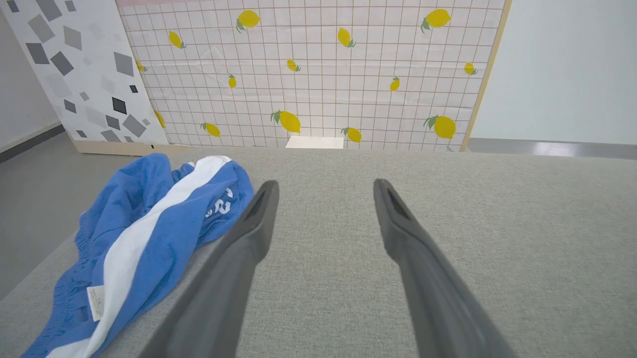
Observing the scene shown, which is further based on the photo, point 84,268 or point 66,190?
point 66,190

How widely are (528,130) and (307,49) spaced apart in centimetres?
101.3

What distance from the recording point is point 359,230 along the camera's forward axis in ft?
0.927

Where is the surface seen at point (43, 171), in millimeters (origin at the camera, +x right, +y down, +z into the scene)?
(-1324, 10, 1125)

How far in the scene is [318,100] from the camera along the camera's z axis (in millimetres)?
901

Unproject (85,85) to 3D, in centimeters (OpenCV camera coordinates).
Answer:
(-95.6, -34.8, 97.6)

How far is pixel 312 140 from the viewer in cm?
97.1

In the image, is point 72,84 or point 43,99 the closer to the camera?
point 72,84

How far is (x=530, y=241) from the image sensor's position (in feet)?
0.849

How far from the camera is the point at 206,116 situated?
39.23 inches

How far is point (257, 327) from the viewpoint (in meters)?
0.203

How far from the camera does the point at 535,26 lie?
83.0cm

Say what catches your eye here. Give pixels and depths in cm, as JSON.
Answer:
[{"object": "small white care tag", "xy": [96, 302], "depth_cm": 18.9}, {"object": "speckled panel", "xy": [74, 70], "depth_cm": 94.2}, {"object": "garment", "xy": [144, 244], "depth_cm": 21.6}]

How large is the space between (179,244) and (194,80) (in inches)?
33.86

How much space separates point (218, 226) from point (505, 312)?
292 mm

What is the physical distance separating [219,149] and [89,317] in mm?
346

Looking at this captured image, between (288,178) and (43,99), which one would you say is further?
(43,99)

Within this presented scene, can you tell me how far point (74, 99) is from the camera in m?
1.019
